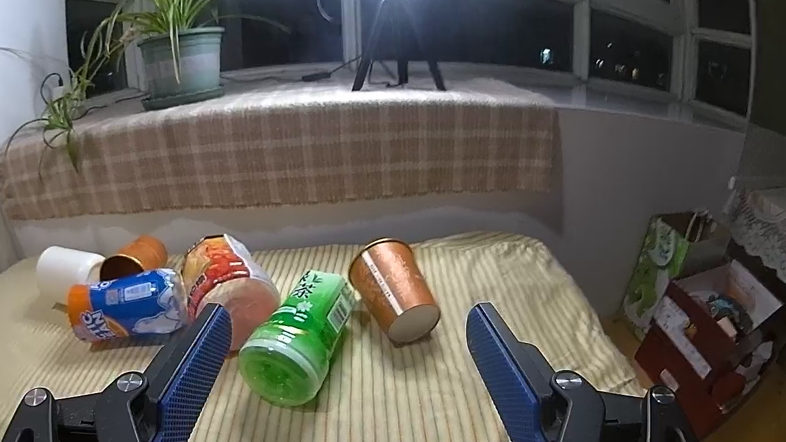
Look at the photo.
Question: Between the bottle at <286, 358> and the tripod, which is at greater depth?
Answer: tripod

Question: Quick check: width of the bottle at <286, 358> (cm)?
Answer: 5.6

